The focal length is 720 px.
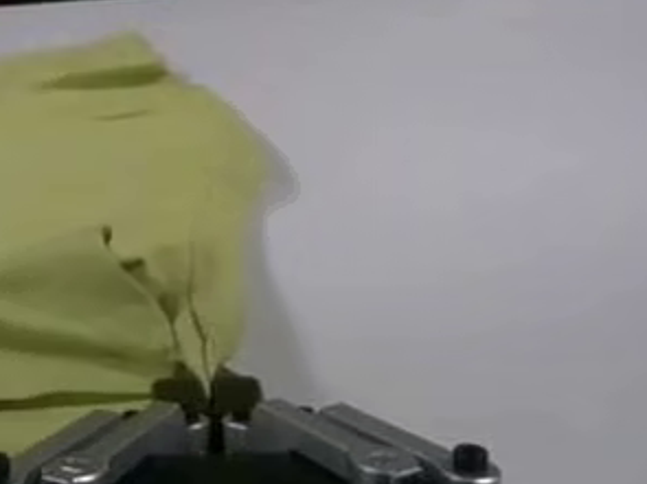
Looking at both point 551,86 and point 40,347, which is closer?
point 40,347

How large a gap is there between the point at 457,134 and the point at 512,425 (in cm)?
18.8

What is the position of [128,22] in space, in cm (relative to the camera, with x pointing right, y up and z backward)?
(-14.7, 16.5, -52.0)

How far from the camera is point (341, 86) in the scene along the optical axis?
43.1 cm

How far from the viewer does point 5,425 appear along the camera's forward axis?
235 millimetres

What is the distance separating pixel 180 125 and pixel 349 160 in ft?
0.312

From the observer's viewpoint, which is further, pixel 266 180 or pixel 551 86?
pixel 551 86

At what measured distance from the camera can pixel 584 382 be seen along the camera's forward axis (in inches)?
9.94

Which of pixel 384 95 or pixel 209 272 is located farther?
pixel 384 95

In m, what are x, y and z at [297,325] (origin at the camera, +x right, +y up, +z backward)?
(-0.011, -0.030, -0.267)

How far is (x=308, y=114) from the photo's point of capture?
402mm

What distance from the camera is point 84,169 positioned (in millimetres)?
347

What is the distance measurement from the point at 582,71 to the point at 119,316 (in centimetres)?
32.5

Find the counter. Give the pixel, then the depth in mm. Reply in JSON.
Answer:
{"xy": [575, 213], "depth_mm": 332}

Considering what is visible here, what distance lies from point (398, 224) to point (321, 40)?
216 mm

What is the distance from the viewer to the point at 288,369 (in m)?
0.250

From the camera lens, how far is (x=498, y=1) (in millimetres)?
544

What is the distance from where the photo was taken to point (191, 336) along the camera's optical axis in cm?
25.0
